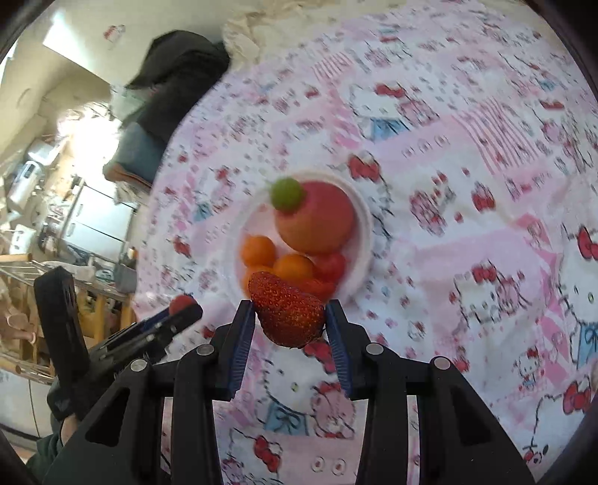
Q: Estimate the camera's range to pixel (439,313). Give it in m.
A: Estimated at 0.160 meters.
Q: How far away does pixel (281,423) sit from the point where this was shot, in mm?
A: Somewhere near 185 millimeters.
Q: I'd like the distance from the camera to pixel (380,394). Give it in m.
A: It's 0.053 meters away.
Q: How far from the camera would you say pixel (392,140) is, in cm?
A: It's roughly 23.4 centimeters from the lens.
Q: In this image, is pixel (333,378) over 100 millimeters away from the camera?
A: yes
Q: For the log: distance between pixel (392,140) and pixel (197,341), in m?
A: roughly 0.367 meters
